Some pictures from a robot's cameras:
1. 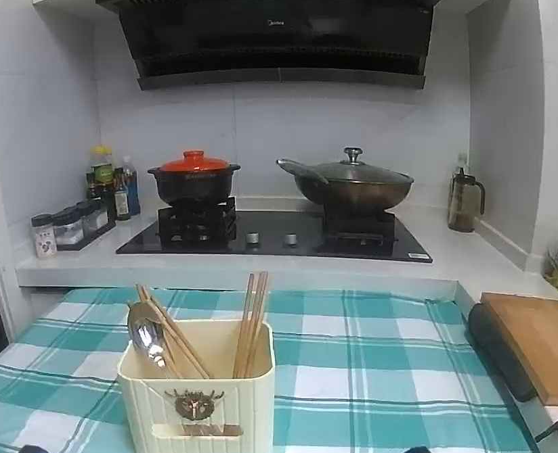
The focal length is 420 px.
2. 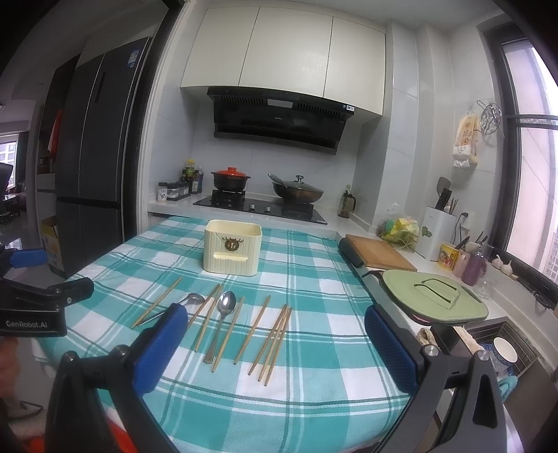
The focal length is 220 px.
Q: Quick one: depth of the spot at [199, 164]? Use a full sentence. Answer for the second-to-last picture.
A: The spot at [199, 164] lies at roughly 1076 millimeters from the camera.
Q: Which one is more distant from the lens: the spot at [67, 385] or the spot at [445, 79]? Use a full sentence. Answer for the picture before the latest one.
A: Depth comparison of the spot at [67, 385] and the spot at [445, 79]: the farther is the spot at [445, 79].
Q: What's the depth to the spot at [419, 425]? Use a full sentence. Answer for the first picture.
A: Along the camera's viewing axis, the spot at [419, 425] is 465 millimeters out.
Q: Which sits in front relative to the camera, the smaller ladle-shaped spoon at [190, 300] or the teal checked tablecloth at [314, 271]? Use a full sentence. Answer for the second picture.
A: Looking at the smaller ladle-shaped spoon at [190, 300] and the teal checked tablecloth at [314, 271], what sits nearer the lens is the smaller ladle-shaped spoon.
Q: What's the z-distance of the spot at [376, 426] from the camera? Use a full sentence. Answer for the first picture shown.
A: The camera depth at the spot at [376, 426] is 465 millimeters.
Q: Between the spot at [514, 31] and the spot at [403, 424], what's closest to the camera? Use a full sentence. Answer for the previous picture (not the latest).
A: The spot at [514, 31] and the spot at [403, 424] differ in depth, and the closer of them is the spot at [403, 424].
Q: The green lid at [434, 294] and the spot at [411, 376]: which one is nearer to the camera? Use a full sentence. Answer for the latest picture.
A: Measured from the camera, the closer of the green lid at [434, 294] and the spot at [411, 376] is the spot at [411, 376].
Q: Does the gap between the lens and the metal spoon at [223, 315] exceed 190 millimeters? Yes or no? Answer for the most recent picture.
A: Yes.
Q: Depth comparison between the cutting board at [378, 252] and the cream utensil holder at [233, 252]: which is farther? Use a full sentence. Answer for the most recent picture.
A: Comparing the cutting board at [378, 252] with the cream utensil holder at [233, 252], the object at greater depth is the cutting board.
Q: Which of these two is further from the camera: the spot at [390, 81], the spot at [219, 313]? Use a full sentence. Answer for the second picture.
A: Ranking the spot at [390, 81] and the spot at [219, 313] by depth, the farther comes out as the spot at [390, 81].
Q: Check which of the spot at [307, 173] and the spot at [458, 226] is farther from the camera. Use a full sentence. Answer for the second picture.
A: Measured from the camera, the farther of the spot at [307, 173] and the spot at [458, 226] is the spot at [307, 173].
